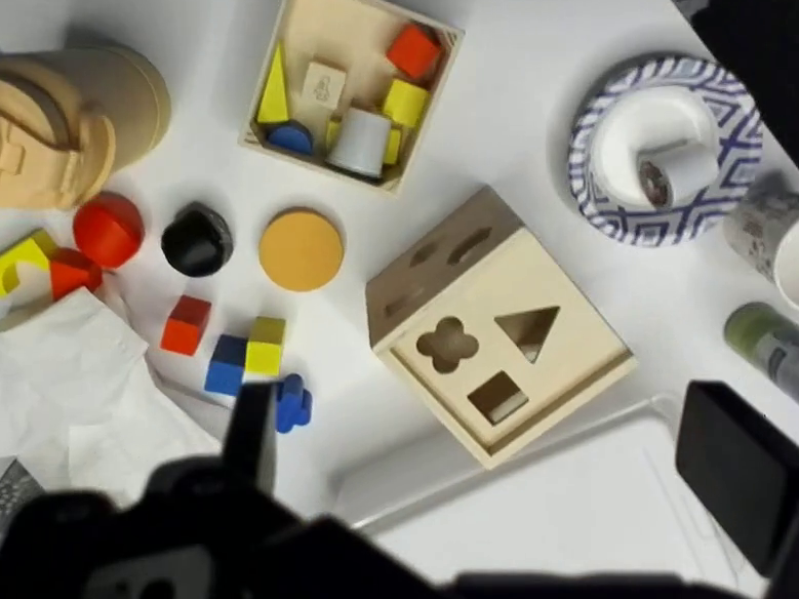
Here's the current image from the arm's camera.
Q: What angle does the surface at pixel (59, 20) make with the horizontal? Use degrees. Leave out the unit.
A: 0
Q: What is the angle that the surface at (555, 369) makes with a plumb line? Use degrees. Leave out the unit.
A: 89
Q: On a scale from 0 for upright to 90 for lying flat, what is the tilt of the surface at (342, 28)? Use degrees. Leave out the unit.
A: 88
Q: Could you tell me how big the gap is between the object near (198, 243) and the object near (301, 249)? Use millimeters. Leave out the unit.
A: 24
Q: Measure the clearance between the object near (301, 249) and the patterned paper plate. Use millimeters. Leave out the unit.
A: 194
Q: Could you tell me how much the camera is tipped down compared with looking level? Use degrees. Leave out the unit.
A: 70
